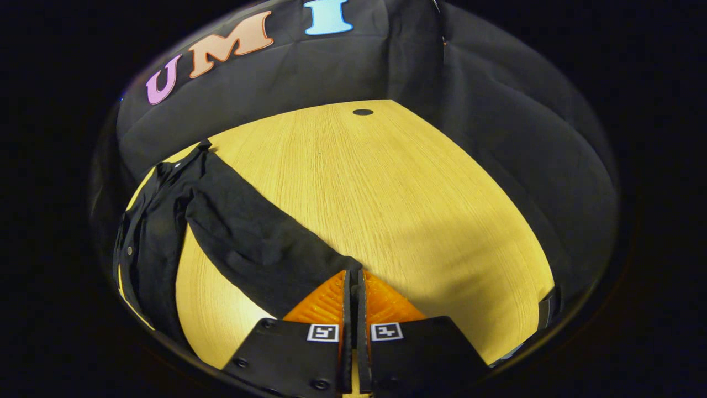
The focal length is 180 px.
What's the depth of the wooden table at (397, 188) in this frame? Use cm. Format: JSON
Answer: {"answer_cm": 22.2}
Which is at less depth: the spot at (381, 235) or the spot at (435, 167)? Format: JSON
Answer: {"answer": "spot at (381, 235)"}
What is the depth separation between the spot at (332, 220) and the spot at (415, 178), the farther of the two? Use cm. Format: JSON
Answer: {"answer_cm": 3.9}
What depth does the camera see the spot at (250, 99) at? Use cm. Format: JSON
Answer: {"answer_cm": 45.3}
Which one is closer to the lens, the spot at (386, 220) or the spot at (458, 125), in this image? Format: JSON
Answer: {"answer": "spot at (386, 220)"}
